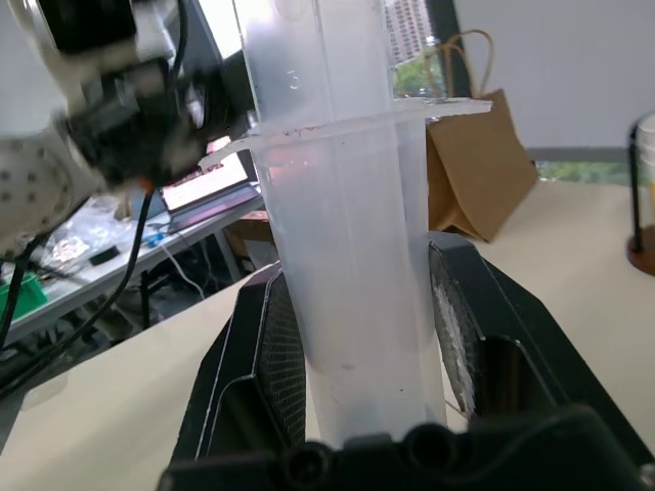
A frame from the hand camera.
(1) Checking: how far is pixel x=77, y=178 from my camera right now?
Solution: From where the picture was taken, pixel x=77, y=178 is about 9.5 in away.
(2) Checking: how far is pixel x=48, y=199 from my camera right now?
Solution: From where the picture was taken, pixel x=48, y=199 is about 9.3 in away.
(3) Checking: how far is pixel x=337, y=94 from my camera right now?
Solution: From where the picture was taken, pixel x=337, y=94 is about 3.0 in away.
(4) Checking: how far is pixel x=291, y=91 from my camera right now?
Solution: From where the picture was taken, pixel x=291, y=91 is about 3.1 in away.
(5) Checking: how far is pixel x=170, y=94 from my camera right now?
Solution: From where the picture was taken, pixel x=170, y=94 is about 7.3 in away.
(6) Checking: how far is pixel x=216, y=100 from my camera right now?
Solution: From where the picture was taken, pixel x=216, y=100 is about 8.4 in away.
